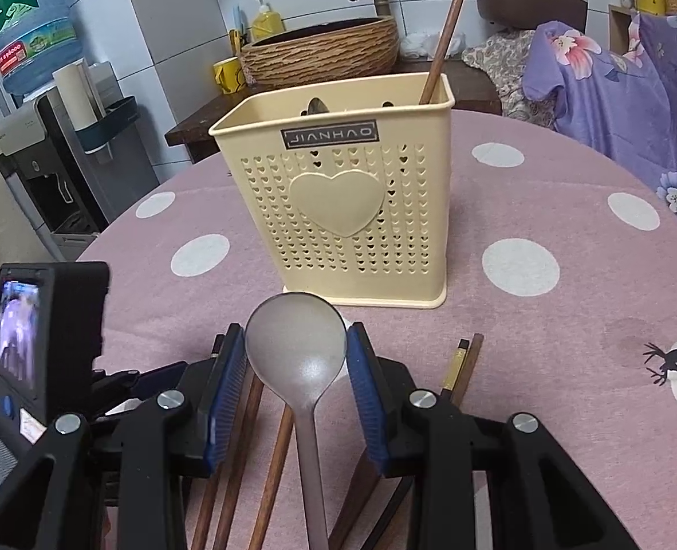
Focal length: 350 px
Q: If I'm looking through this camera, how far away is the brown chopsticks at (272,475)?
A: 18.5 cm
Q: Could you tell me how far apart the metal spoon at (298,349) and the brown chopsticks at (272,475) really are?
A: 11.6 cm
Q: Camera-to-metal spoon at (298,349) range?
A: 12.1 cm
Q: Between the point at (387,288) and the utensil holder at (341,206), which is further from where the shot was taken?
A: the point at (387,288)
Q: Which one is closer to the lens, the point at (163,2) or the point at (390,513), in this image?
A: the point at (390,513)
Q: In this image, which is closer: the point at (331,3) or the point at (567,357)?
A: the point at (567,357)
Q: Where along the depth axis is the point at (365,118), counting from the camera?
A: 16.3 cm
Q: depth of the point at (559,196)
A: 32.2 cm
